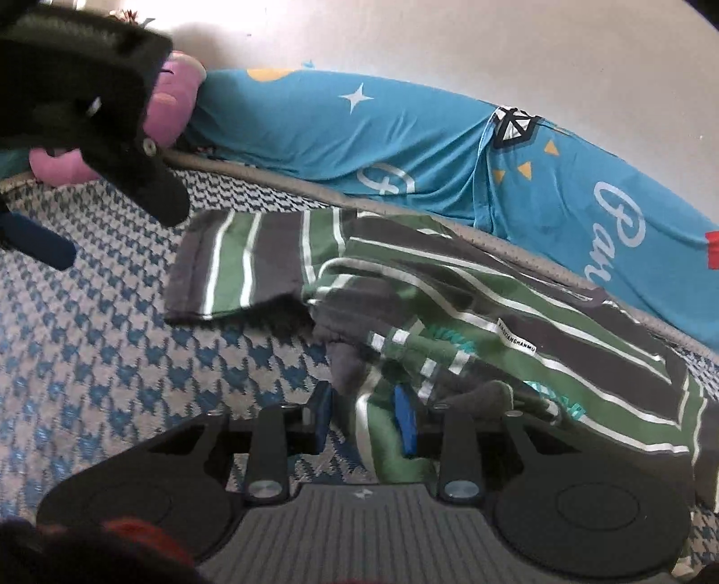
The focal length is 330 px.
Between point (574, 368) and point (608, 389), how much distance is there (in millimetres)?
33

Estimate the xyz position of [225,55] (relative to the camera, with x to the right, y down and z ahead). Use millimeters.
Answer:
(-282, -517, 496)

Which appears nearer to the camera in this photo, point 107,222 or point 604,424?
point 604,424

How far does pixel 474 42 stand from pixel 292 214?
372 mm

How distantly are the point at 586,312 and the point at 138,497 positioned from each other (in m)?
0.334

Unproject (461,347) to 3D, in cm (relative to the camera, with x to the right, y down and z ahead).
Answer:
(6.1, 2.4, 20.2)

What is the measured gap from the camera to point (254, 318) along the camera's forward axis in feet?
0.679

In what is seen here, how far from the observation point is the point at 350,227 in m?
0.303

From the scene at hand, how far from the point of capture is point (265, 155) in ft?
1.441

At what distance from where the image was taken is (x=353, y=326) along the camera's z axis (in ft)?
0.586

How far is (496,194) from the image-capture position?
34.5cm

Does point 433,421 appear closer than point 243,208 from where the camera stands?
Yes

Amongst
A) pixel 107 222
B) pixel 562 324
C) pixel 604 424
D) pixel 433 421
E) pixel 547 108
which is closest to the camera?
pixel 433 421

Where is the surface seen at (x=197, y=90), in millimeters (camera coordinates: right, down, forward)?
(-273, -359, 415)

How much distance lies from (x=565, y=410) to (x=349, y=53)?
0.556 m

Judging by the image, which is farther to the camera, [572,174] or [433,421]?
[572,174]

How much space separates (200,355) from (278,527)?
15.3cm

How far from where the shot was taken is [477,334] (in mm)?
214

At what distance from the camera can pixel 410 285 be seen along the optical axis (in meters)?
0.213

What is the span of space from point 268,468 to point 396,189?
0.375m

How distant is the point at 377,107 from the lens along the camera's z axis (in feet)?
1.220

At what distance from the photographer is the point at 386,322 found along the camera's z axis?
0.181m

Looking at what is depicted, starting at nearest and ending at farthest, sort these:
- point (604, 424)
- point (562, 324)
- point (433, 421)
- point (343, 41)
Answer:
point (433, 421), point (604, 424), point (562, 324), point (343, 41)
